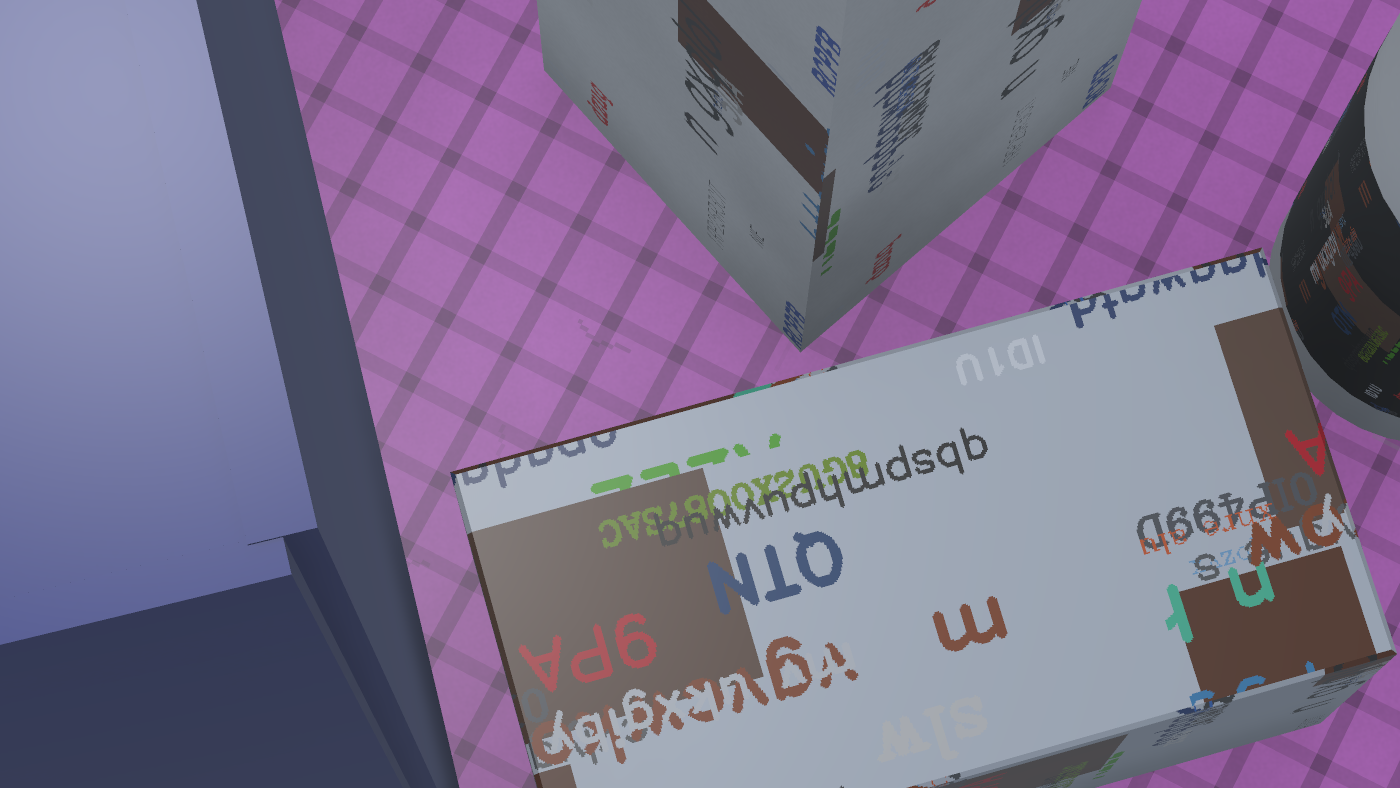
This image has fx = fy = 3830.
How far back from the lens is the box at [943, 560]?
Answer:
Its depth is about 582 mm.
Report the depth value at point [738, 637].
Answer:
Depth: 579 mm.
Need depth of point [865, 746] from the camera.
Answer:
The depth is 575 mm.
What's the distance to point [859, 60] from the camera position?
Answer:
516 mm from the camera.
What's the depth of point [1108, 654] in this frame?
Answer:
The depth is 578 mm.
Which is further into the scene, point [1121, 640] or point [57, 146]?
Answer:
point [1121, 640]
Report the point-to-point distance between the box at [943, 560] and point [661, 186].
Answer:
It comes to 109 mm.
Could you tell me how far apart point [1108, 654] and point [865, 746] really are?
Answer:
Approximately 39 mm.
